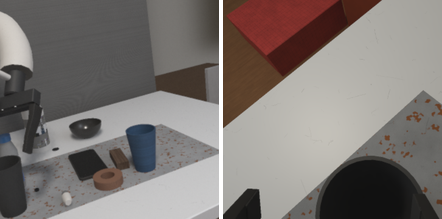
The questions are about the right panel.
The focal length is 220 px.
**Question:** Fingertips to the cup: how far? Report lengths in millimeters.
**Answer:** 109 mm

